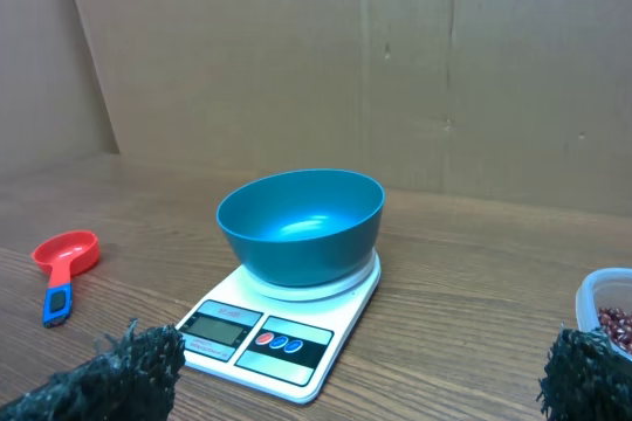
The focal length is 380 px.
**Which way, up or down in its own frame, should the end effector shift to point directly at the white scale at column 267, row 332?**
The gripper should go down.

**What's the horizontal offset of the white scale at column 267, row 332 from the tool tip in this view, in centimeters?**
From here, 9.1cm left.

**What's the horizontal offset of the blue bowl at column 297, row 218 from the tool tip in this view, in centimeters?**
From here, 9.0cm left.

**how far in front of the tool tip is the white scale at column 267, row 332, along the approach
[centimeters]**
18.5cm more.

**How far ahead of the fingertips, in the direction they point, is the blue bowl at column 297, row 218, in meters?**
0.345m forward.

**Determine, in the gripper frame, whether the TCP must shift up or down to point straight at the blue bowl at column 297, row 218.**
It's down.

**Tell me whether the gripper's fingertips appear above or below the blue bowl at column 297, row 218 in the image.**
The gripper's fingertips appear below the blue bowl at column 297, row 218 in the image.

